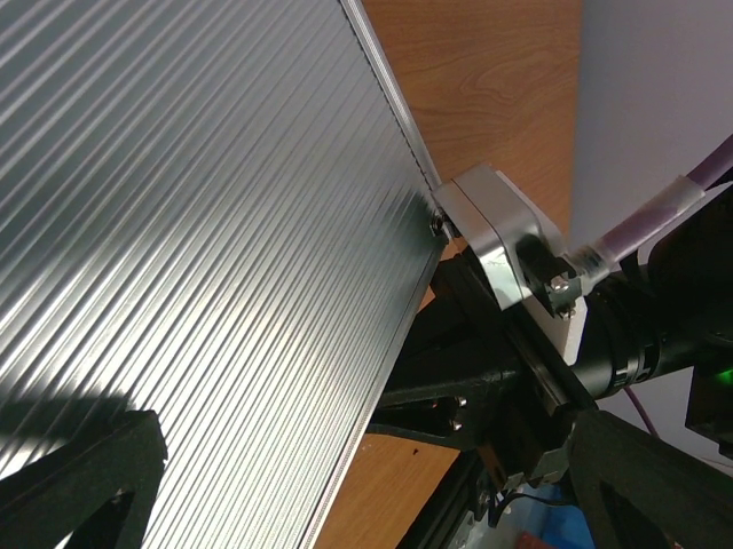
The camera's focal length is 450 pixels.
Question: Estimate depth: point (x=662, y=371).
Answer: 20.0 centimeters

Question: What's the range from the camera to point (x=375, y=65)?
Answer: 14.6 centimeters

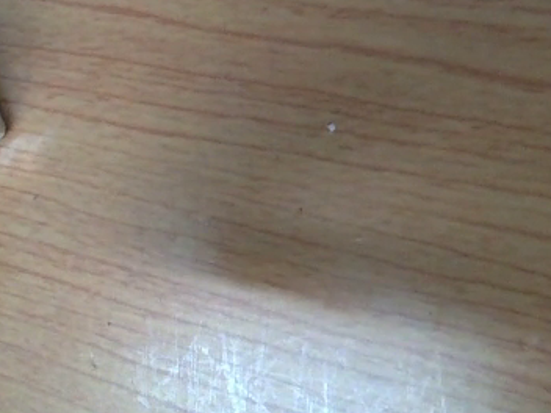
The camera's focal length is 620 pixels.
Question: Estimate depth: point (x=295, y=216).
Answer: 11.2 centimeters

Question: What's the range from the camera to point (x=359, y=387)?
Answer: 11.3 centimeters

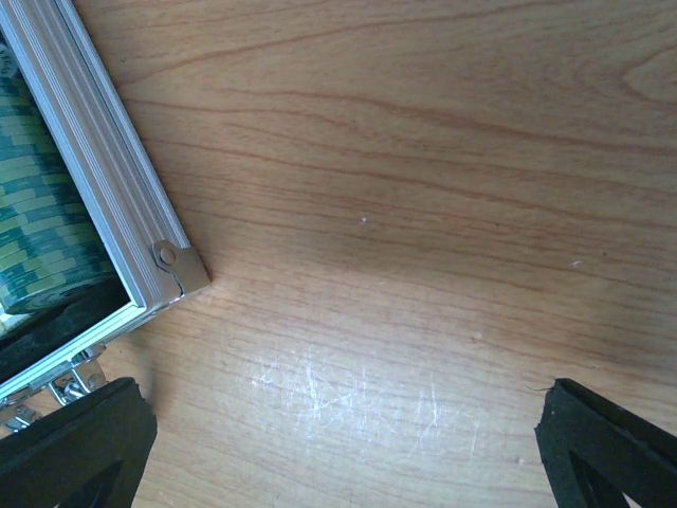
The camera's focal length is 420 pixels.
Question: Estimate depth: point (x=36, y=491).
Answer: 6.1 centimeters

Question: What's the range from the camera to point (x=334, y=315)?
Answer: 13.5 centimeters

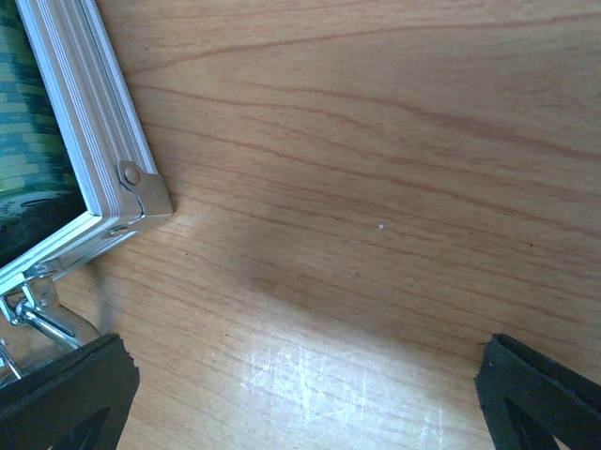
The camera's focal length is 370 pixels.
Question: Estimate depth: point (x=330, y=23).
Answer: 10.9 centimeters

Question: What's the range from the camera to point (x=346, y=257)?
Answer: 11.1 centimeters

